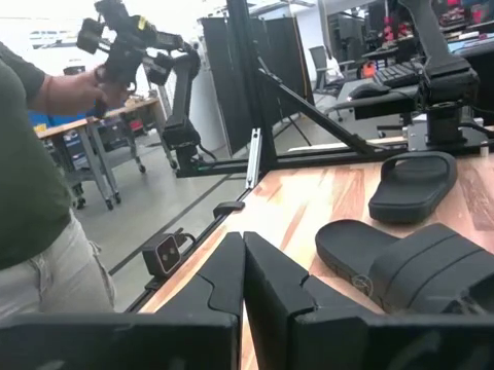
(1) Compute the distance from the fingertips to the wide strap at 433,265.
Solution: 258 mm from the fingertips.
